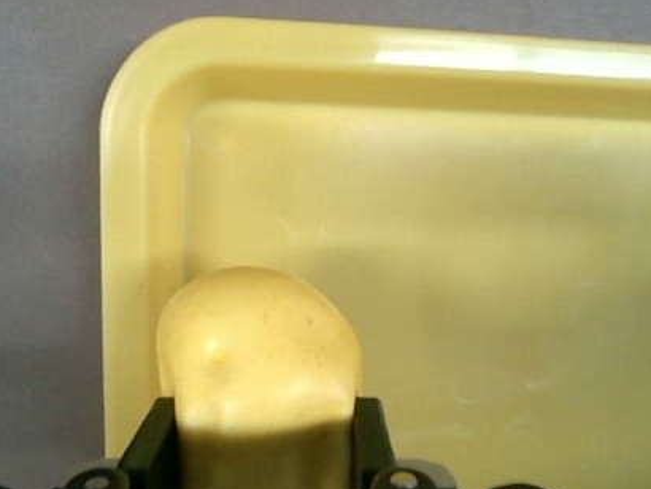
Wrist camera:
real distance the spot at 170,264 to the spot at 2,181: 0.065 m.
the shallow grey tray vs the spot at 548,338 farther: No shallow grey tray visible.
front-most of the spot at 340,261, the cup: Not in view.
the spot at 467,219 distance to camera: 0.238 m.
